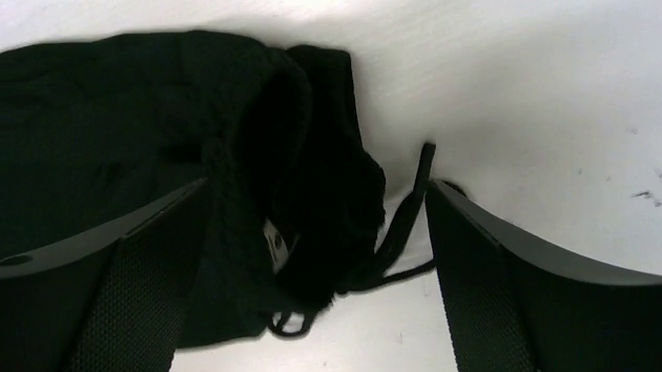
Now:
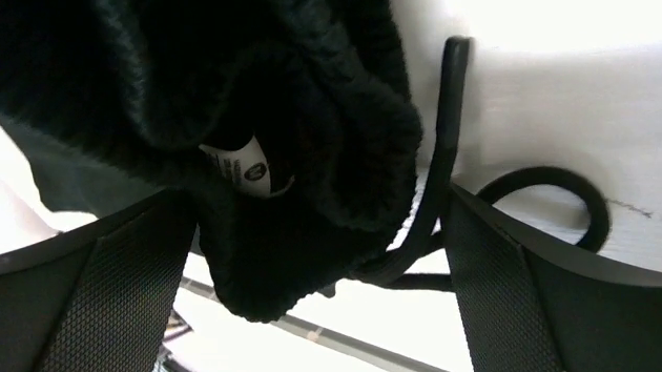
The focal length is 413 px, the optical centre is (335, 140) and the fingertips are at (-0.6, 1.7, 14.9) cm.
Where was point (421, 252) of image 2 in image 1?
[401, 247]
